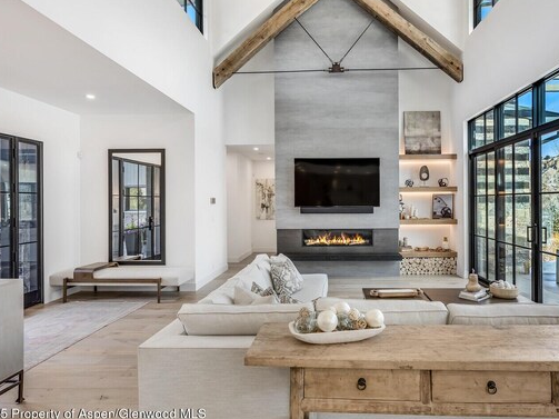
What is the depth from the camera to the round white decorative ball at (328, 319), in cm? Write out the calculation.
Edges: (327, 309), (327, 332)
True size across the view ≈ 9.7 cm
Size in the image = 332 - 309 = 23 px
Focal length ≈ 360 px
Distance = focal length * true size / size in the image = 360 * 9.7 / 23 = 151.8 cm
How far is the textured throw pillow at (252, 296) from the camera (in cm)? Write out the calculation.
Edges: (233, 295), (277, 298)
True size across the view ≈ 29.4 cm
Size in the image = sqrt((277 - 233)^2 + (298 - 295)^2) = 44 px
Distance = focal length * true size / size in the image = 360 * 29.4 / 44 = 240.5 cm
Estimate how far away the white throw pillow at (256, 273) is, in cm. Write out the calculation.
Edges: (235, 277), (271, 278)
True size across the view ≈ 34.4 cm
Size in the image = sqrt((271 - 235)^2 + (278 - 277)^2) = 36 px
Distance = focal length * true size / size in the image = 360 * 34.4 / 36 = 344.0 cm
